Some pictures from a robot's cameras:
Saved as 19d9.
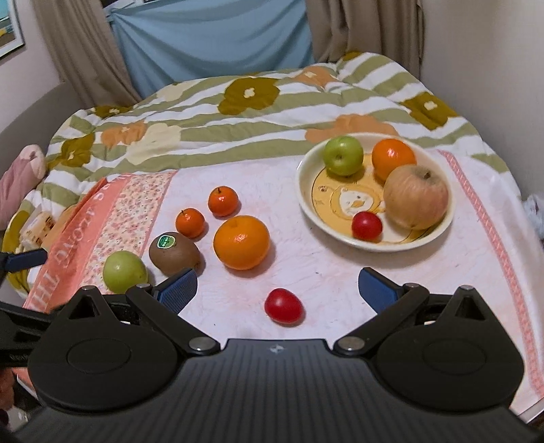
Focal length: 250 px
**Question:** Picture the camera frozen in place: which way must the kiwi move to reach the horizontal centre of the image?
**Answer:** Right.

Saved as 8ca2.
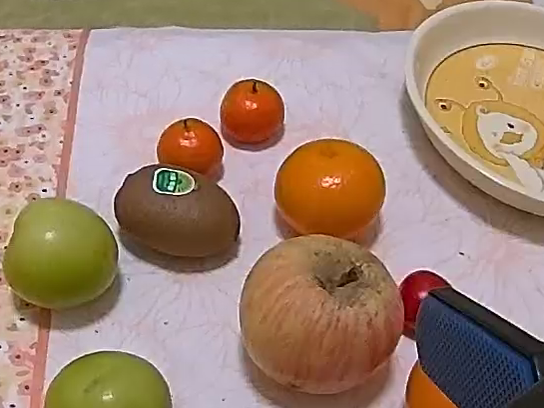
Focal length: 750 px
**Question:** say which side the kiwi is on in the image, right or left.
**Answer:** Left.

